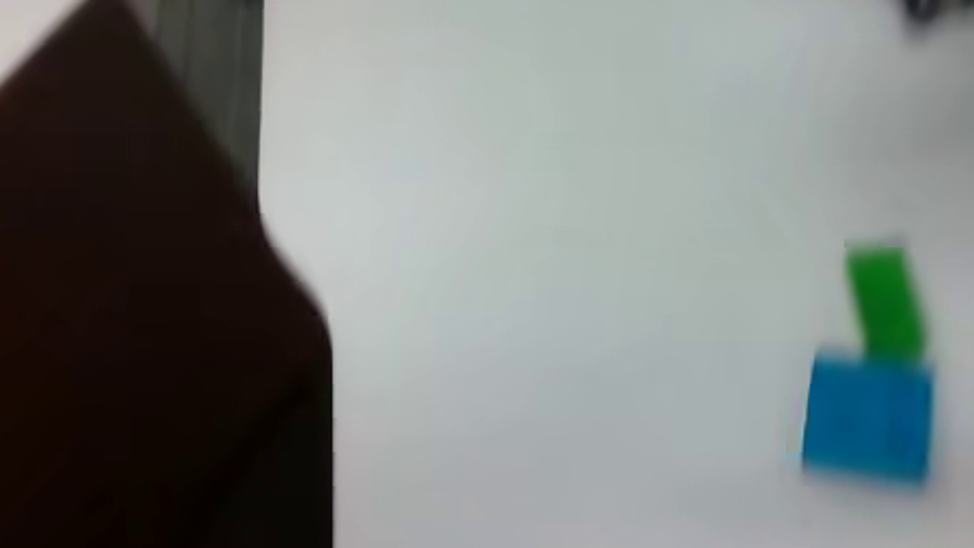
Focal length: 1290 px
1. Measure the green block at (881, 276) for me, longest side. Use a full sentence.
The true length of the green block at (881, 276), not its pixel size, is 1.3 in.
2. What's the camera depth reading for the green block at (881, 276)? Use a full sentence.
Measured from the camera, the green block at (881, 276) is 13.9 in away.
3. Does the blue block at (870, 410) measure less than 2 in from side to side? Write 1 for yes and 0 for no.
1
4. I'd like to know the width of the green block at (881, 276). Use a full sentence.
To fit around the green block at (881, 276), the fingers should spread 0.6 in.
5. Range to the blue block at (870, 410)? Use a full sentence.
From the lens, the blue block at (870, 410) is about 13.1 in away.
